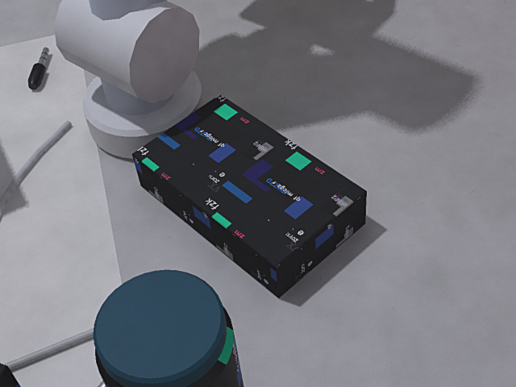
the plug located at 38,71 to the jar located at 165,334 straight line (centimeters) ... 43.0
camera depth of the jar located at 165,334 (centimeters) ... 42.0
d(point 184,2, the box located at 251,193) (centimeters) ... 32.9
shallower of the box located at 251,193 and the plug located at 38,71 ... box
